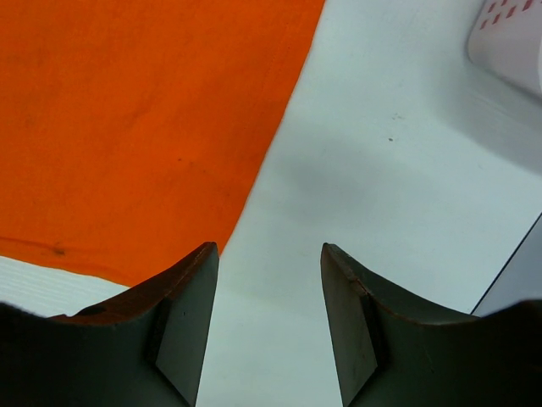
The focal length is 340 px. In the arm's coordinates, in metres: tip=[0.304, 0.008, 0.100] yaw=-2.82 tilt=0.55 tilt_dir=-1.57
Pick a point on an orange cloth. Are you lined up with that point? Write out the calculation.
Orange cloth: pixel (141, 106)
Spot straight below the gripper: (244, 187)
Error right in the image ~ -0.064 m
Error up in the image ~ 0.058 m
Image right, in the arm's axes = (cos(yaw), sin(yaw)) = (cos(-2.82), sin(-2.82)) = (-0.949, -0.316)
Image up, in the arm's axes = (-sin(yaw), cos(yaw)) = (0.316, -0.949)
Move = error right * image right + error up * image up = -0.064 * (-0.949, -0.316) + 0.058 * (0.316, -0.949) = (0.079, -0.035) m
Goal = tip + move = (0.304, 0.008) + (0.079, -0.035) = (0.383, -0.027) m
Length of the move = sqrt(0.079**2 + (-0.035)**2) = 0.086 m
Lined up (within 0.02 m)? 0.086 >= 0.02, so no
